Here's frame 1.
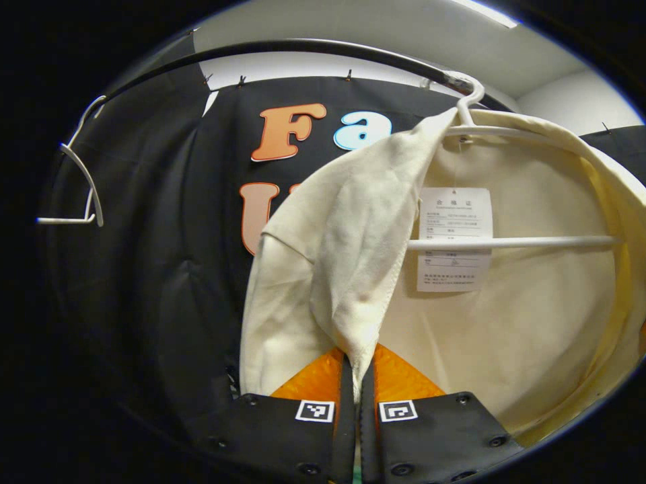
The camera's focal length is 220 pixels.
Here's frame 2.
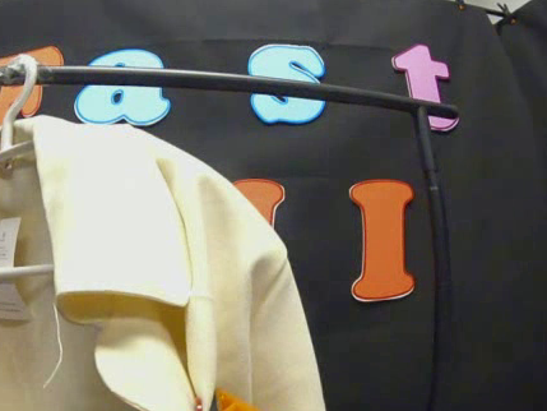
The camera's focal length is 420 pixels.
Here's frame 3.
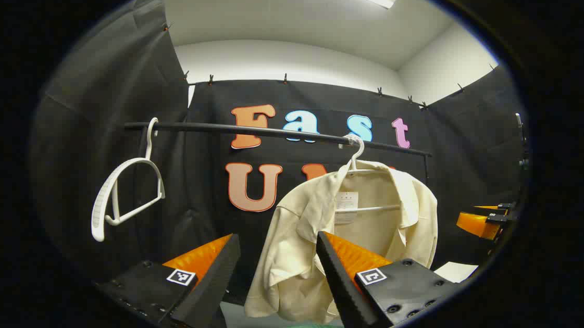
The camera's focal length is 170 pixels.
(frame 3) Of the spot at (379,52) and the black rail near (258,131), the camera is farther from the spot at (379,52).
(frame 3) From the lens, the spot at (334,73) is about 1.788 m away.
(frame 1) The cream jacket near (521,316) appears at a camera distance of 0.096 m.
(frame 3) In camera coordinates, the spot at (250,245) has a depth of 0.853 m.
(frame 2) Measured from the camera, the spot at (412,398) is 0.926 m away.
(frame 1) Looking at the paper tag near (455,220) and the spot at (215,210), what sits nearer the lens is the paper tag near (455,220).
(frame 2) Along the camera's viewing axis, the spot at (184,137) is 0.939 m out.
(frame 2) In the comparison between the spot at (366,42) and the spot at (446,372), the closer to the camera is the spot at (446,372).
